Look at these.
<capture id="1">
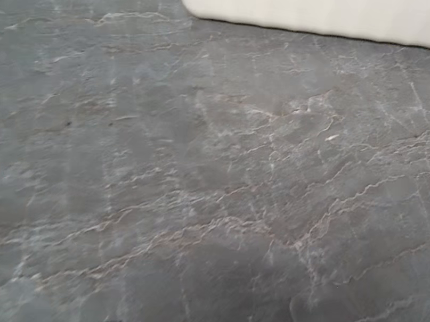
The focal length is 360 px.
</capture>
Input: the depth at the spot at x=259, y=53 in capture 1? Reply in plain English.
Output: Approximately 23.0 cm.
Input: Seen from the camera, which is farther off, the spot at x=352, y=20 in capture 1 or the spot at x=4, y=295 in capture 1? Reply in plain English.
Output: I'd go with the spot at x=352, y=20 in capture 1.
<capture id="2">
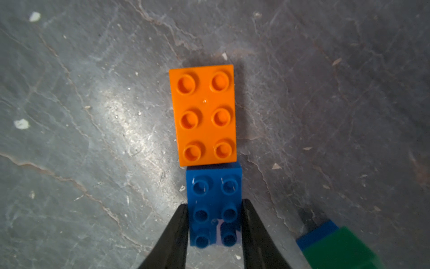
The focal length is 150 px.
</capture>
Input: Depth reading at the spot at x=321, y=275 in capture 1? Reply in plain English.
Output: Roughly 15.6 cm.
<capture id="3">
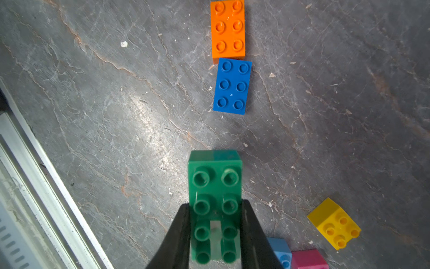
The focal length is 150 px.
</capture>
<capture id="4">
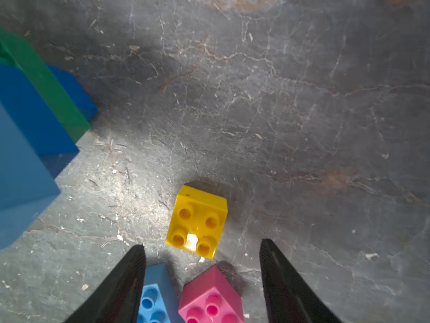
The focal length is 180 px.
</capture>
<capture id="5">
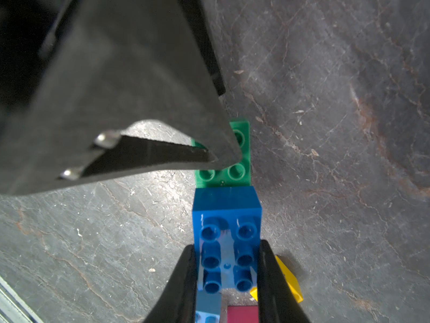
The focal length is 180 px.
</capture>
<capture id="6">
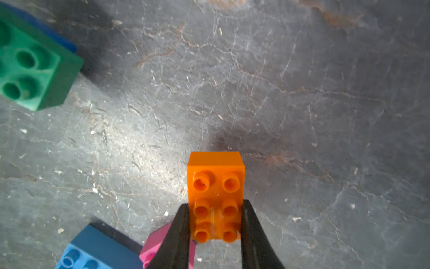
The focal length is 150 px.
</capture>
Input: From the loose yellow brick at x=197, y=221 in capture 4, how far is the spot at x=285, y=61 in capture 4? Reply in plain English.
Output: Approximately 10.4 cm.
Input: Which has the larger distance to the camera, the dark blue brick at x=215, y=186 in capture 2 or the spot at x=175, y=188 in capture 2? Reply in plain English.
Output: I think the spot at x=175, y=188 in capture 2.
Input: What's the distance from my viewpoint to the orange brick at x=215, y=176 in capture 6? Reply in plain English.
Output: 8.2 cm from the camera.
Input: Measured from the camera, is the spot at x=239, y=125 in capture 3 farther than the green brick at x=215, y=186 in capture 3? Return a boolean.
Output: true
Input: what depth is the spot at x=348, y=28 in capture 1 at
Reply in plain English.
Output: Roughly 22.3 cm from the viewpoint.
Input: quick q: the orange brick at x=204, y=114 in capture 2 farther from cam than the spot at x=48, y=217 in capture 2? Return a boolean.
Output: false
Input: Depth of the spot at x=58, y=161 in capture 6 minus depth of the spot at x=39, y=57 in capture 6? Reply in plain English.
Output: 5.7 cm farther.
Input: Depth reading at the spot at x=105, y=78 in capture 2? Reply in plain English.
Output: The camera is 9.0 cm from the spot at x=105, y=78 in capture 2.
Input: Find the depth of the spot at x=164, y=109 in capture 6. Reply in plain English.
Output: The depth is 11.7 cm.
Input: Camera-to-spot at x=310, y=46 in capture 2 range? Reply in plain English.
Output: Approximately 9.1 cm.
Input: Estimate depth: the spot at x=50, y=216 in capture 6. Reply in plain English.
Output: That's 13.7 cm.
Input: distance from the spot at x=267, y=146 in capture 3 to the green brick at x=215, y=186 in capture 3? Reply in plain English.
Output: approx 10.4 cm
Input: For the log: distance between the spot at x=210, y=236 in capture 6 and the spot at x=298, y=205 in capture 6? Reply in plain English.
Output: approx 8.6 cm
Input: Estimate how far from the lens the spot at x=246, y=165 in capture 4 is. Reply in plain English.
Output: Depth: 12.3 cm.
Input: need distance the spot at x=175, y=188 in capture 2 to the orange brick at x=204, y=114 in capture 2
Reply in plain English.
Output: I get 5.8 cm.
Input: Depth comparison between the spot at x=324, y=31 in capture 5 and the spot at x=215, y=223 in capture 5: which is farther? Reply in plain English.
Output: Probably the spot at x=324, y=31 in capture 5.
